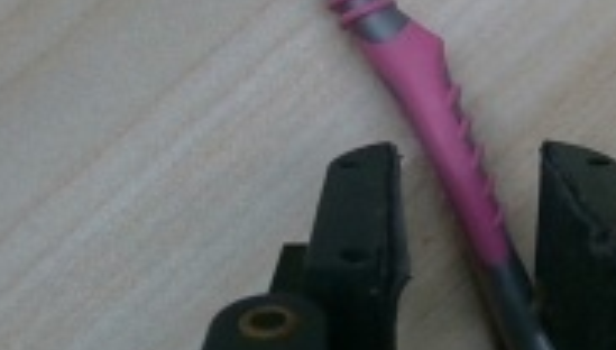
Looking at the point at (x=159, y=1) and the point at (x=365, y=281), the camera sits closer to the point at (x=365, y=281).
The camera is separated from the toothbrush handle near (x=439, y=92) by 112 mm.
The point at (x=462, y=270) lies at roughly 115 mm from the camera.
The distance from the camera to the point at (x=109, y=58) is 125 mm.
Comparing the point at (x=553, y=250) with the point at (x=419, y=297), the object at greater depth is the point at (x=419, y=297).
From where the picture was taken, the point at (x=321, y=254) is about 73 mm away.
